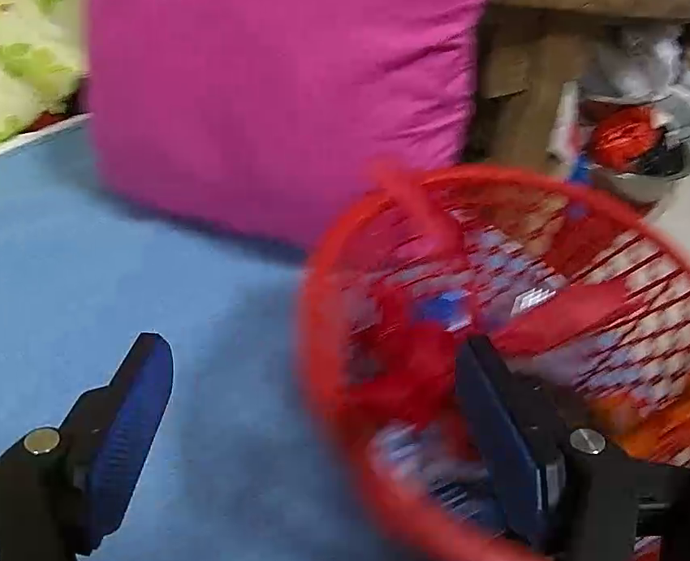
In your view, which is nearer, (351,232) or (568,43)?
(351,232)

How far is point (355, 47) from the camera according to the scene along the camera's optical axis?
282mm

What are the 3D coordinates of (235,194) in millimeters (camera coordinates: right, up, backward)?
(-84, 65, -370)

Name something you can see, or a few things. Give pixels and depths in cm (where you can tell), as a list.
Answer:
- magenta pillow [287, 4]: 27.9 cm
- red mesh basket [661, 298]

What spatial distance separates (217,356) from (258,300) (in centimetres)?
6.2

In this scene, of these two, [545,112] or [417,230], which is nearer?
[417,230]

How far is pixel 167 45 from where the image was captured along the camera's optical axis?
0.32 metres

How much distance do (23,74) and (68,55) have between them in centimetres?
8.6

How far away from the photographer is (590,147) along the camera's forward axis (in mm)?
1127

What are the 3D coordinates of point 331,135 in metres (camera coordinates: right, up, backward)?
(-0.008, 0.093, -0.312)

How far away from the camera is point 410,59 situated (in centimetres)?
28.4

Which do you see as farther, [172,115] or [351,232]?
[172,115]

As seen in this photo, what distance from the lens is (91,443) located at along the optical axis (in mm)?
76

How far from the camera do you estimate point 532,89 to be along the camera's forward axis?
1.705ft

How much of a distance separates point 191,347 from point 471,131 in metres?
0.44

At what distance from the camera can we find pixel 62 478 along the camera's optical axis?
0.07m

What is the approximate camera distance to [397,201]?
0.861 feet

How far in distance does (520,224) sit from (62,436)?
0.29m
